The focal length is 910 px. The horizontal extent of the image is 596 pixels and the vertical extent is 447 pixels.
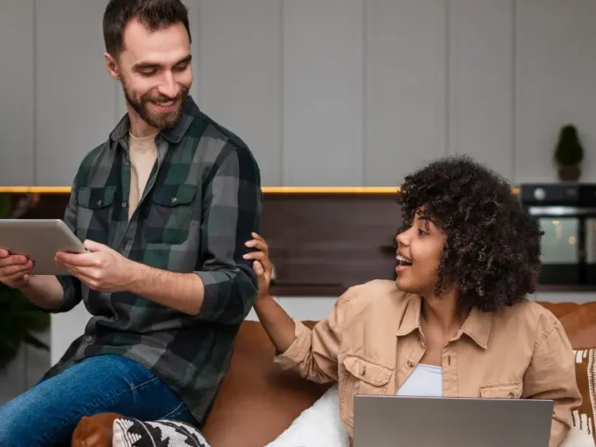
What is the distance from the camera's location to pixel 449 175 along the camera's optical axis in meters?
1.93

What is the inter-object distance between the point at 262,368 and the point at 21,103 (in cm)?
374

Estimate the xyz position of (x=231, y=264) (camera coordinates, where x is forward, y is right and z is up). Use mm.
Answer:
(1803, -132, -81)

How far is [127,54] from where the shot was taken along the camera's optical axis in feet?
6.05

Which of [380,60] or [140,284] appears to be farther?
[380,60]

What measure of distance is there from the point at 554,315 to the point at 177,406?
0.88 metres

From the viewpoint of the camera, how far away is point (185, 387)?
5.97 ft

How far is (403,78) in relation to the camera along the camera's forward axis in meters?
5.29

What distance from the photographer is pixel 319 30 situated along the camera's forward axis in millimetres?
5292

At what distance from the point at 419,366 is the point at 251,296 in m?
0.39

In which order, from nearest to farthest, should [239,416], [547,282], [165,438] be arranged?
[165,438] → [239,416] → [547,282]

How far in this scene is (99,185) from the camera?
77.6 inches

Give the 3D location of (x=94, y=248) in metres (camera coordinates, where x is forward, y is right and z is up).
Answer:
(1.63, -0.36, -0.04)

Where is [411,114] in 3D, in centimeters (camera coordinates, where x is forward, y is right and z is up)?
(528, 66, 63)

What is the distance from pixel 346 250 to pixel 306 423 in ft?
11.6

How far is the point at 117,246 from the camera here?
1886mm

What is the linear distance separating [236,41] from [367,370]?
3.71 meters

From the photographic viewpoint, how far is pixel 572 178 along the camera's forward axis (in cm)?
509

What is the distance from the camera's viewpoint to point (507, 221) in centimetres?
192

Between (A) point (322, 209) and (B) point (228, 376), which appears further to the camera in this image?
(A) point (322, 209)

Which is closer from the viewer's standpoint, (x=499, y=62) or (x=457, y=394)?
(x=457, y=394)

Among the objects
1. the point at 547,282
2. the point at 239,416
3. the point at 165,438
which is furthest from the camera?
the point at 547,282

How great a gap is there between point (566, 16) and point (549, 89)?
431 mm
